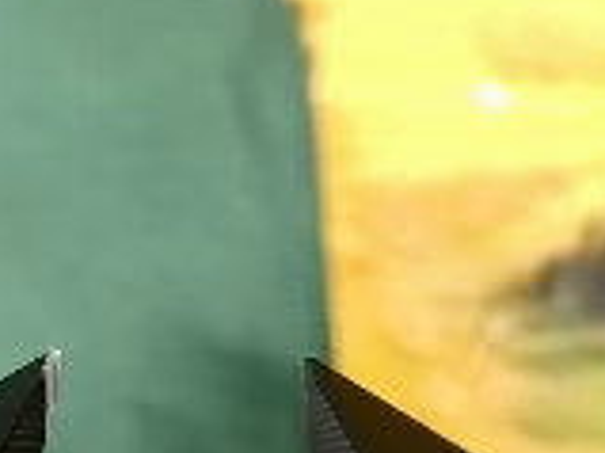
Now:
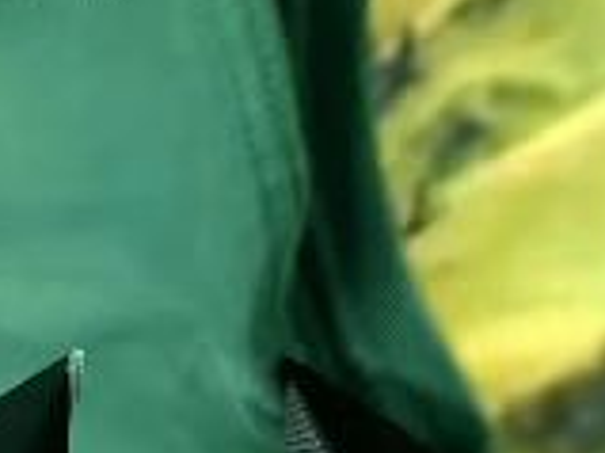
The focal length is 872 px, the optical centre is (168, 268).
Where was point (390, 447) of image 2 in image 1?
on the gripper
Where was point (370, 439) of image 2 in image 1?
on the gripper
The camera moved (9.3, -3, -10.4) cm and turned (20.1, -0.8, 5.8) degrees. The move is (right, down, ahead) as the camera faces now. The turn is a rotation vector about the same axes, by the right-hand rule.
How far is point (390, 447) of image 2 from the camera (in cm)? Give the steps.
Same point in image 1: it moves with the camera, so can't triangulate
Estimated depth ≈ 16.9 cm
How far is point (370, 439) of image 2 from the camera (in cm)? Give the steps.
Same point in image 1: it moves with the camera, so can't triangulate
Estimated depth ≈ 17.5 cm
